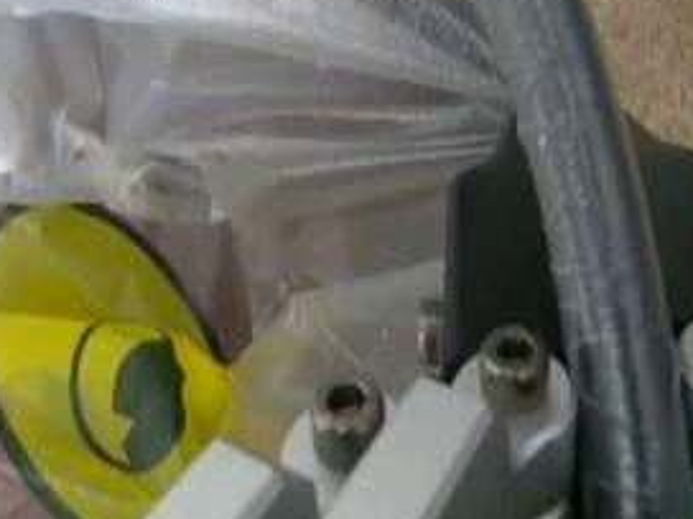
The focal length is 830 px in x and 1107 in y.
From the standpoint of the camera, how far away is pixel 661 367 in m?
0.087

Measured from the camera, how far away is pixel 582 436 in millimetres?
89

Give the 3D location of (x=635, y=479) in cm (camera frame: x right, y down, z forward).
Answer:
(3.0, 1.7, 8.5)

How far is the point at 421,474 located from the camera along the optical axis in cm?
7.6

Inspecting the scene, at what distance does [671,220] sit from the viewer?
0.104 m

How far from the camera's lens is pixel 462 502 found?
0.076m

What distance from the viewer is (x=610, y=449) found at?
3.42 inches

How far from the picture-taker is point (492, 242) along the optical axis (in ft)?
0.342

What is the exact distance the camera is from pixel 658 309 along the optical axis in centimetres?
8.8

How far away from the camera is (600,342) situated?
0.290ft

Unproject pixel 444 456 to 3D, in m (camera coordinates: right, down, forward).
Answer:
(0.009, 0.013, 0.077)
